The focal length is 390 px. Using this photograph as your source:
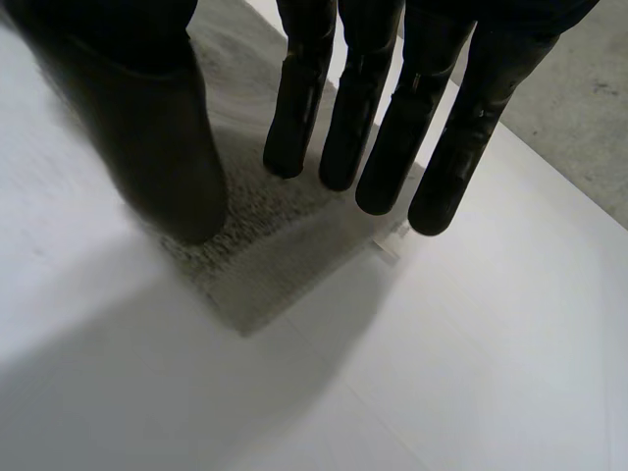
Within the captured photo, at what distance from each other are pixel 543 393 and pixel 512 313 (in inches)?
1.89

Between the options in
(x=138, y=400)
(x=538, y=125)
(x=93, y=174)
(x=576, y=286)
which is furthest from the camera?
(x=538, y=125)

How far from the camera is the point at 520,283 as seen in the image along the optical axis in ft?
0.85

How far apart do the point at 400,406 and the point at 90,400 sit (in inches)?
4.28

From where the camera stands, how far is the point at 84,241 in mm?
131

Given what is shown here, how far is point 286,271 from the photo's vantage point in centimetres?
16.6

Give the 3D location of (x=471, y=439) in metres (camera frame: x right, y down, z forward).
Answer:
(0.067, 0.086, 0.159)

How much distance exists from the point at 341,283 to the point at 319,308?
21 mm

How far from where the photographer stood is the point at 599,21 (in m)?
0.47

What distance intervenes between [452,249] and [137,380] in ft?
0.64

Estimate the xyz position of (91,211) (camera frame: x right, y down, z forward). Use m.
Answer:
(-0.080, -0.008, 0.140)

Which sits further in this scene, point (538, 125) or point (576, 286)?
point (538, 125)

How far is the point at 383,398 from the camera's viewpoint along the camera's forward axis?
0.15 metres

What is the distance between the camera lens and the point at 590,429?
19.9 centimetres

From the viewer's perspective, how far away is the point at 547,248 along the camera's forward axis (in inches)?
12.74

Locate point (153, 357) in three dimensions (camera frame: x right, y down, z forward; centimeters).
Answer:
(-4.9, 3.9, 11.9)

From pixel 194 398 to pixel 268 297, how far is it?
47 millimetres

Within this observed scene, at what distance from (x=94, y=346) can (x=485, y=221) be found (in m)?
0.27

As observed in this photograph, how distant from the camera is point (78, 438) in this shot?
9.8 cm

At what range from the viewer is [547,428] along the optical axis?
7.24 inches

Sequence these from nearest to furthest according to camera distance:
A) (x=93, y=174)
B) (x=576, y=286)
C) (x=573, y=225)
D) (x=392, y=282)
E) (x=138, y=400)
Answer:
(x=138, y=400) < (x=93, y=174) < (x=392, y=282) < (x=576, y=286) < (x=573, y=225)

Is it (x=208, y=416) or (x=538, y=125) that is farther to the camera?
(x=538, y=125)

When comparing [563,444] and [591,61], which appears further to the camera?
[591,61]
